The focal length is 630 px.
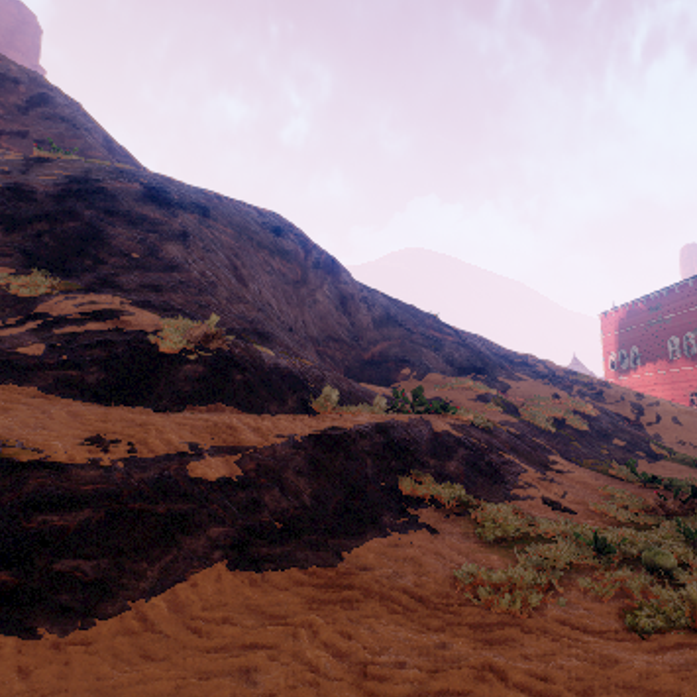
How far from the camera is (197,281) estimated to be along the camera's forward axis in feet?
52.1

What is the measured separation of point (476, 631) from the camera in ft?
16.4

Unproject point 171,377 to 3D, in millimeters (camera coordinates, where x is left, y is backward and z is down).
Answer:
(2582, -10107, 415)

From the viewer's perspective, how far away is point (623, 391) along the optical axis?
27.6 m

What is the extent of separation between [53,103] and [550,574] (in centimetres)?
3626

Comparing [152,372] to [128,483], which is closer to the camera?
[128,483]

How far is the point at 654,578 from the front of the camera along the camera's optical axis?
6.28m

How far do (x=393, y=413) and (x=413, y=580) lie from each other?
5.74 meters

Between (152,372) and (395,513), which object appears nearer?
(395,513)

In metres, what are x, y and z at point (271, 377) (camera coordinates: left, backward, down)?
(1.26, -11.48, 0.49)

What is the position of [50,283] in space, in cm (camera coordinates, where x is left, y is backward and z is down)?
(537, -1255, -124)

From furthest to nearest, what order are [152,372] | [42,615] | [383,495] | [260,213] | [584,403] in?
1. [260,213]
2. [584,403]
3. [152,372]
4. [383,495]
5. [42,615]

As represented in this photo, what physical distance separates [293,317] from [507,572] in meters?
15.0

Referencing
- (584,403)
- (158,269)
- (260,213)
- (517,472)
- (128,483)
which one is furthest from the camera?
(260,213)

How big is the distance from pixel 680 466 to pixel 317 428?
1380 cm

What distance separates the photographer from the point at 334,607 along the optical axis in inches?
210

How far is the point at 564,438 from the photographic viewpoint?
634 inches

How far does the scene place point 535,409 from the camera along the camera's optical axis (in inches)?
729

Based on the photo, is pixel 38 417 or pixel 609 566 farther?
pixel 38 417

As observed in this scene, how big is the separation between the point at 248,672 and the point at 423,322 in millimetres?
22287

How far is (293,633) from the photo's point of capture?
485 cm

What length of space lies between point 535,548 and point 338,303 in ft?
56.7

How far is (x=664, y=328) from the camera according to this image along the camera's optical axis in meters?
44.2
